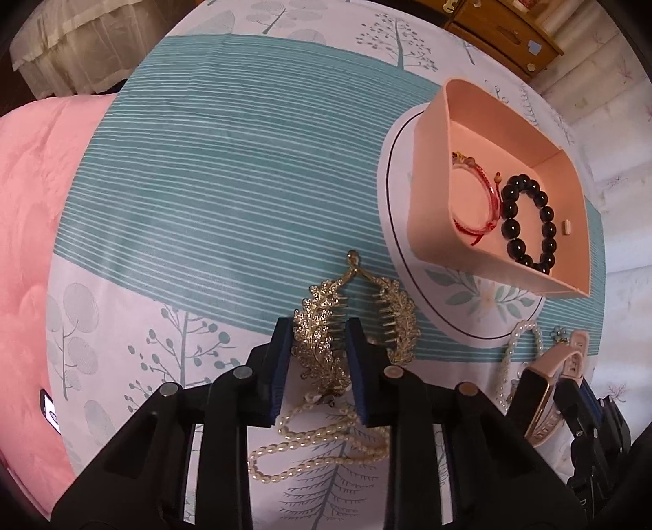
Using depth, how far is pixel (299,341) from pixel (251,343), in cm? 2.6cm
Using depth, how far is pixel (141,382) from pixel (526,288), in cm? 28.3cm
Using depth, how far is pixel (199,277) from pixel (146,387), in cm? 8.3cm
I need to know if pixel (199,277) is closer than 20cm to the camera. Yes
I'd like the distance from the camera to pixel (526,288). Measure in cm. 14.8cm
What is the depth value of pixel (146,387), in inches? 4.4in
